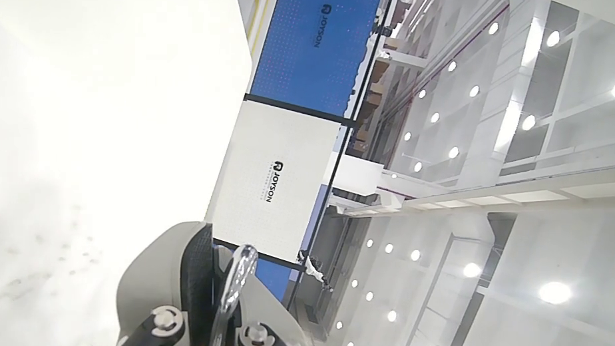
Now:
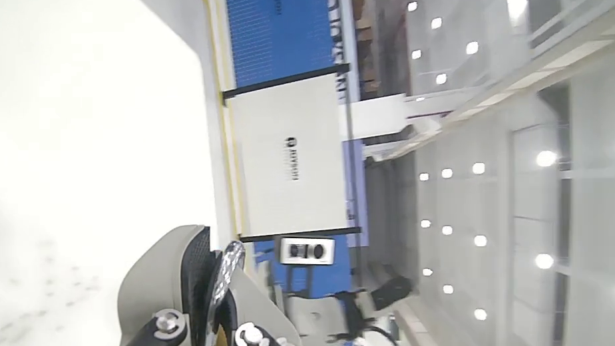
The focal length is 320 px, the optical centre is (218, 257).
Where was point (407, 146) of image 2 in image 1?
[367, 210]
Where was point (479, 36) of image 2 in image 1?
[463, 145]
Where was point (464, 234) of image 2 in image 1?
[381, 305]
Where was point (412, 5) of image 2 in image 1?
[422, 92]
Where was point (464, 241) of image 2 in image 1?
[378, 311]
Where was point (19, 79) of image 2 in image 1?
[123, 37]
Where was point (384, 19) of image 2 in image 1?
[395, 93]
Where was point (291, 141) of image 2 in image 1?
[278, 165]
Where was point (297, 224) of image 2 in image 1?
[252, 241]
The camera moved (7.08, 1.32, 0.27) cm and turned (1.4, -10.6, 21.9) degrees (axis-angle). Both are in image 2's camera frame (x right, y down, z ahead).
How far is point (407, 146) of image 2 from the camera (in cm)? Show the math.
Same point in image 1: (367, 210)
Lens distortion: small
Corrected for the turn = (367, 210) rotated by (-1.4, 10.6, -21.9) degrees = (413, 144)
Shift in x = 413 - 407 = 6 px, too small to triangulate
Estimated depth ≈ 687.1 cm
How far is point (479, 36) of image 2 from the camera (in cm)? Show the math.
Same point in image 1: (463, 145)
Lens distortion: too large to triangulate
Estimated depth ≈ 441.4 cm
